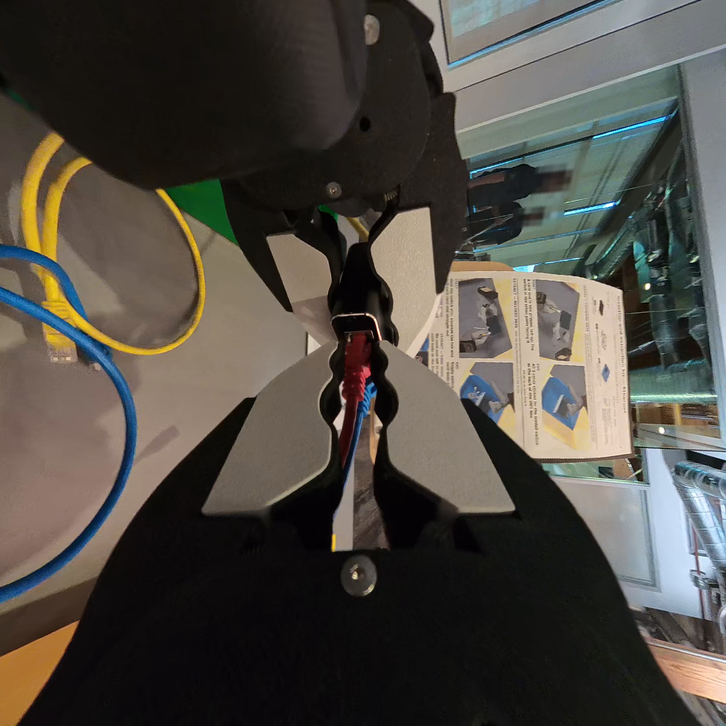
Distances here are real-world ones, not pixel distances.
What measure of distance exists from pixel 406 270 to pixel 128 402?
0.216 m

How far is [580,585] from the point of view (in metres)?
0.052

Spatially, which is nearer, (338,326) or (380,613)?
(380,613)

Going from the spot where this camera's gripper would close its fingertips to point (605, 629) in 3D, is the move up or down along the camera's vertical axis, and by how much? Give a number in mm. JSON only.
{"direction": "down", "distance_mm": 48}

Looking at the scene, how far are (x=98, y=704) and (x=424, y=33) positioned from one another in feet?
0.518

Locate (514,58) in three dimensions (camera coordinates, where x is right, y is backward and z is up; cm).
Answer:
(127.1, -256.2, 255.9)

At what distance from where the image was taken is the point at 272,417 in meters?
0.088

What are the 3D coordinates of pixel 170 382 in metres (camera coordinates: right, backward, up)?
(-0.193, -0.305, -0.019)

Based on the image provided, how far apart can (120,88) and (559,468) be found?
442.4 centimetres

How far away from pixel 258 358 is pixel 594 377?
1.677 feet

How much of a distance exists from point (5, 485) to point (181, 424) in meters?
0.124

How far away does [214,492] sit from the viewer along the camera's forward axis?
0.221 ft

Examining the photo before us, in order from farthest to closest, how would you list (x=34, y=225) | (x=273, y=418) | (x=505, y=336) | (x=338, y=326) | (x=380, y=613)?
(x=505, y=336), (x=34, y=225), (x=338, y=326), (x=273, y=418), (x=380, y=613)

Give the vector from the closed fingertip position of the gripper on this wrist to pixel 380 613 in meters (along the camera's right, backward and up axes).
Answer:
(0.004, 0.099, -0.045)

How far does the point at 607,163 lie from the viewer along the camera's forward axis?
12.447 ft

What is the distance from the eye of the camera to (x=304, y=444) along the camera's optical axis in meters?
0.079

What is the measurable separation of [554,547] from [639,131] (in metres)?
5.117

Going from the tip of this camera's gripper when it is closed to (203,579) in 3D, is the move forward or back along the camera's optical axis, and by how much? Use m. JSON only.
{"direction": "back", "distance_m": 0.095}

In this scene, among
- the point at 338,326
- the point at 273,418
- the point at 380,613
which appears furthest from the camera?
the point at 338,326

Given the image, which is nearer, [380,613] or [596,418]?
[380,613]

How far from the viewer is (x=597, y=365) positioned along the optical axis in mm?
483

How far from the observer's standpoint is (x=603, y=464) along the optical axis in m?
3.445

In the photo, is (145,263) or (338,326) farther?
(145,263)

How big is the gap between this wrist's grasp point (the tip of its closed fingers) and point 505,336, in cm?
38.9

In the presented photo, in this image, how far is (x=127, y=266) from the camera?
0.273m

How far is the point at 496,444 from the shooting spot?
0.079 metres

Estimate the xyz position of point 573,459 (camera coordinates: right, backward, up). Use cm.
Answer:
(31.3, -45.3, -14.4)
